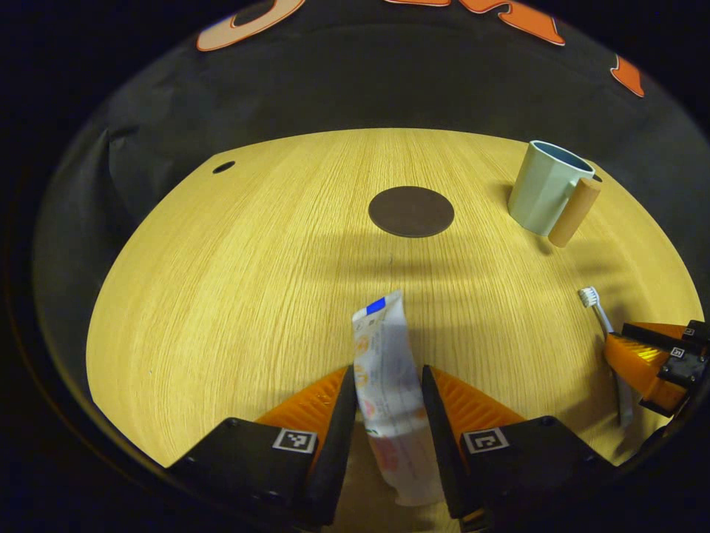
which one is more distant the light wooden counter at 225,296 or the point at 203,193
the point at 203,193

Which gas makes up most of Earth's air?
Nitrogen

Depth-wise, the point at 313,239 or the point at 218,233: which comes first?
the point at 313,239

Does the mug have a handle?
Yes, the mug has a handle.

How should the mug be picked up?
Keep it upright, by its handle

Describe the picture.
Orange-and-black grippers work over a light wooden table with a pale wrapper, a mug, a toothbrush and a dark round disc.

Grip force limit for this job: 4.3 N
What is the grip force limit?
4.3 N

